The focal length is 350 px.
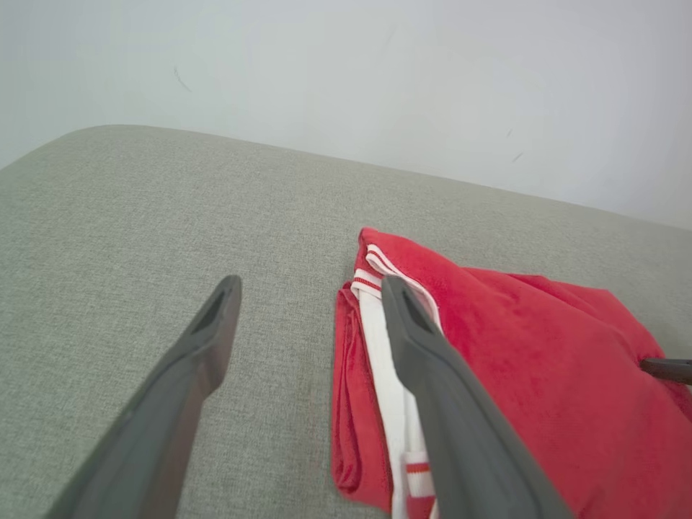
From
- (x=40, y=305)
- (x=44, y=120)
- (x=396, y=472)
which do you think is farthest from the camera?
(x=44, y=120)

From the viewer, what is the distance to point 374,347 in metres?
0.184

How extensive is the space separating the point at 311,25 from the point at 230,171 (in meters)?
0.292

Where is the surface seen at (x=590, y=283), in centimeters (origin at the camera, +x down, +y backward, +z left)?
(1.9, -30.0, -19.6)

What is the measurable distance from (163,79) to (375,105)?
33.6 cm

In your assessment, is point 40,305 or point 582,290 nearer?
point 40,305

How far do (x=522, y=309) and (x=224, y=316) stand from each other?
7.24 inches

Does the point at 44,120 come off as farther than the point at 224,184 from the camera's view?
Yes

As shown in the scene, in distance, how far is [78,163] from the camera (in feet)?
0.972

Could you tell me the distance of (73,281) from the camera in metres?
0.193

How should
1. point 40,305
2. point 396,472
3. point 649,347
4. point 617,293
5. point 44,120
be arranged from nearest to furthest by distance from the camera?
point 396,472
point 40,305
point 649,347
point 617,293
point 44,120

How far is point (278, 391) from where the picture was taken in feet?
0.571

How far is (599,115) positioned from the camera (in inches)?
21.97

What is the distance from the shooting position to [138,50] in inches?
18.81

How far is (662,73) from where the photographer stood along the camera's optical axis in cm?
52.2

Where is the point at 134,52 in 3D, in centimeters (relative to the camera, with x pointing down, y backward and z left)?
(-31.8, -47.9, 32.3)

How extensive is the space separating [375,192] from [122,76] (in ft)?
1.534

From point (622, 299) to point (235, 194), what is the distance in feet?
1.072

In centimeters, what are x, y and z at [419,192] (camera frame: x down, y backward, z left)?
(-7.2, -37.6, -7.6)

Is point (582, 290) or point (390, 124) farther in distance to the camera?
point (390, 124)

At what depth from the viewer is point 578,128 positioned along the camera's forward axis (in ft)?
1.870

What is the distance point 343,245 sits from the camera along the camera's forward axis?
265 millimetres

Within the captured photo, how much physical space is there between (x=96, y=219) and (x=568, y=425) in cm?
31.4
